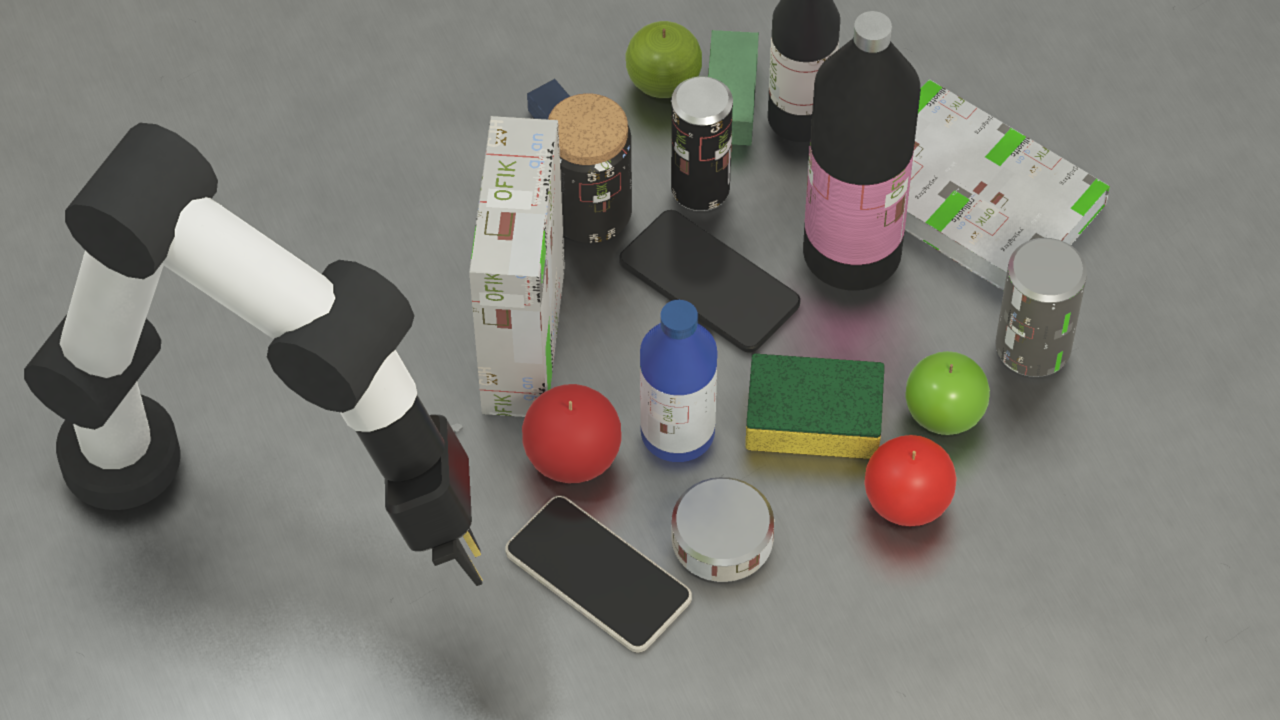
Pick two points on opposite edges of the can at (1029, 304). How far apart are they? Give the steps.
Real size ≈ 6.5 cm
Edges: (1002, 299), (1078, 315)
Size in the image = √((1078 - 1002)² + (315 - 299)²) = 78 px
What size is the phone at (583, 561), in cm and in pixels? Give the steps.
Real size ≈ 15.1 cm
Edges: (529, 520), (667, 625)
Size in the image = √((667 - 529)² + (625 - 520)²) = 173 px
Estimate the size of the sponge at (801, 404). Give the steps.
Real size ≈ 11.2 cm
Edges: (748, 401), (881, 410)
Size in the image = √((881 - 748)² + (410 - 401)²) = 133 px
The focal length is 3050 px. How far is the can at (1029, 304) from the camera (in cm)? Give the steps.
Depth = focal length × real size / size in the image = 3050 × 6.5 / 78 = 254.2 cm
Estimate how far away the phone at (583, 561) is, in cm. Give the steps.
Depth = focal length × real size / size in the image = 3050 × 15.1 / 173 = 266.2 cm
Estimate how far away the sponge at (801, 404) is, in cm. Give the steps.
Depth = focal length × real size / size in the image = 3050 × 11.2 / 133 = 256.8 cm
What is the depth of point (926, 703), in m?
2.467
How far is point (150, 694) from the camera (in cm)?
247.4
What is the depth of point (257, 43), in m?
2.846
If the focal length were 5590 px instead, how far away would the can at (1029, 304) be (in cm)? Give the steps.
Depth = focal length × real size / size in the image = 5590 × 6.5 / 78 = 465.8 cm
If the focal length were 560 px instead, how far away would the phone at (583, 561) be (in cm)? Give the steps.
Depth = focal length × real size / size in the image = 560 × 15.1 / 173 = 48.9 cm
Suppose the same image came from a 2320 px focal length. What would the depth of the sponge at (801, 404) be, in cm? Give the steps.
Depth = focal length × real size / size in the image = 2320 × 11.2 / 133 = 195.4 cm
